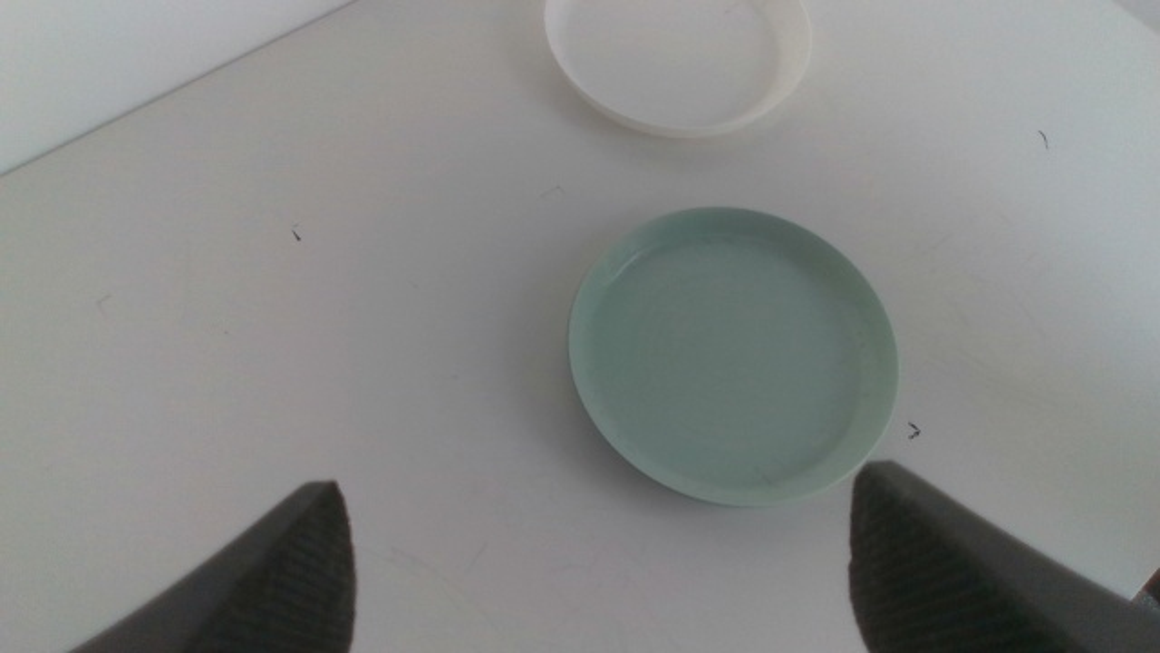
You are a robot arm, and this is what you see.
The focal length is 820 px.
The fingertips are 0.313 m off the tabletop.
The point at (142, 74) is 0.040 m above the tabletop.
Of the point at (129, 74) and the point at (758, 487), the point at (129, 74) is higher.
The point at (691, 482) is 0.023 m above the tabletop.
